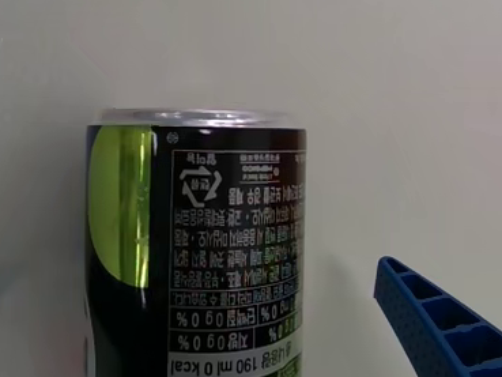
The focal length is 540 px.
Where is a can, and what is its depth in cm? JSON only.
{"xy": [195, 255], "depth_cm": 10.6}
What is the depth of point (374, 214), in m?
0.180
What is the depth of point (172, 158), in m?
0.107
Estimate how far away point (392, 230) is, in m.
0.182
